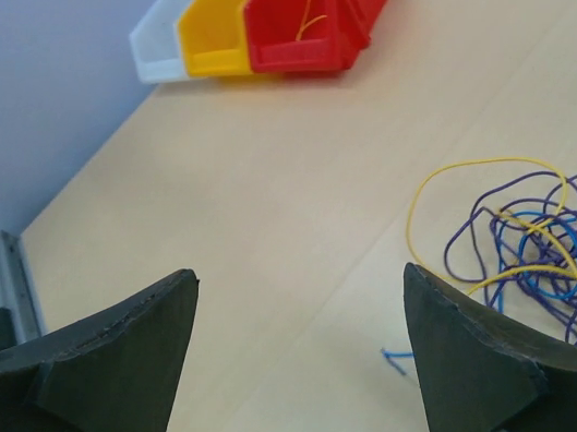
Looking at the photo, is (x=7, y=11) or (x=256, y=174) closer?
(x=256, y=174)

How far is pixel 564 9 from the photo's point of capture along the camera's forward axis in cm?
33.6

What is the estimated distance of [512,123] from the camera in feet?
1.002

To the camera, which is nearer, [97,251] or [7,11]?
[97,251]

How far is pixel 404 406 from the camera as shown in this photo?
0.242 meters

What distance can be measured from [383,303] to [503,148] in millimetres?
140

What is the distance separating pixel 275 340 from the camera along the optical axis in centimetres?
31.4

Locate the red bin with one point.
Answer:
[317, 11]

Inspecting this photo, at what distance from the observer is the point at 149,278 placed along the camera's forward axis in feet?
1.415

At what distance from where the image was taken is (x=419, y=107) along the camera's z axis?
0.363 m

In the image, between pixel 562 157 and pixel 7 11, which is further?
pixel 7 11

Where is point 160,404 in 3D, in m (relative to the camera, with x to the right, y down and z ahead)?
(-0.034, 0.050, 0.115)

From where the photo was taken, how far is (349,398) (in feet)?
0.859

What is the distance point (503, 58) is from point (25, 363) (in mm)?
382

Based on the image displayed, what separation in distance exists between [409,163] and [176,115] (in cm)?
36.9

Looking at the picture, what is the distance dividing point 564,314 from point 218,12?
0.537m

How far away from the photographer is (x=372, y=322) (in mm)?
281

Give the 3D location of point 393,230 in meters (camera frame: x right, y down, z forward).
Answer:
(0.077, 0.011, 0.311)
